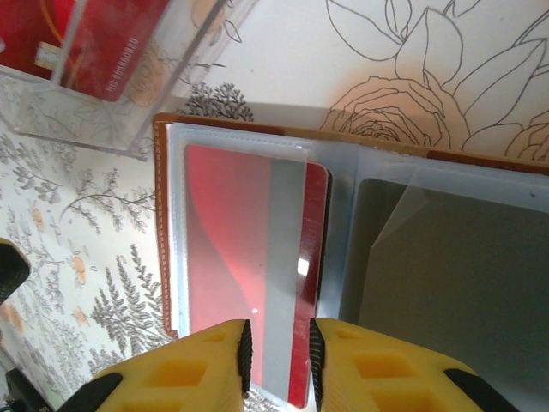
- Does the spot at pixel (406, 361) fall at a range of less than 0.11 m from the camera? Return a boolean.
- true
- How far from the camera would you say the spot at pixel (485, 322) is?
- 0.08 m
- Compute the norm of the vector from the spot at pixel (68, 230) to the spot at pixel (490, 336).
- 0.23 m
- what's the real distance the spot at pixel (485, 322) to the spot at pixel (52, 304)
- 0.30 m
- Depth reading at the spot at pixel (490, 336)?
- 0.08 m
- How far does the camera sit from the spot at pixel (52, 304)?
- 0.26 m
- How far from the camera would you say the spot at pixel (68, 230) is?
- 0.22 m
